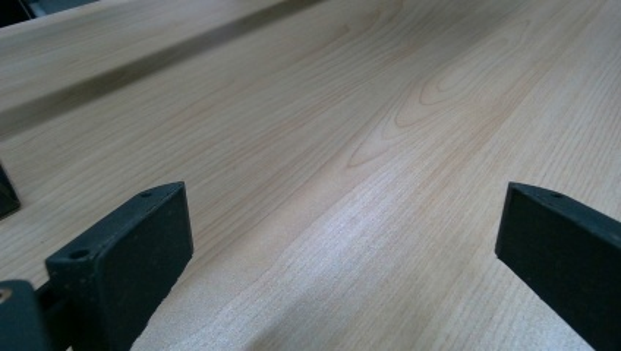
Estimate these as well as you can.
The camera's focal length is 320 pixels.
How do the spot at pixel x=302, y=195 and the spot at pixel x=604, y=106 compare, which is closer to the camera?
the spot at pixel x=302, y=195

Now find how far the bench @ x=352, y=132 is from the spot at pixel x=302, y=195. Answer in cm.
5.6 cm

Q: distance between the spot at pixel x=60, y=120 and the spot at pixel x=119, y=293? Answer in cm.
22.0 cm

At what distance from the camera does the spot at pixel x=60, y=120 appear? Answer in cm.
22.3 cm

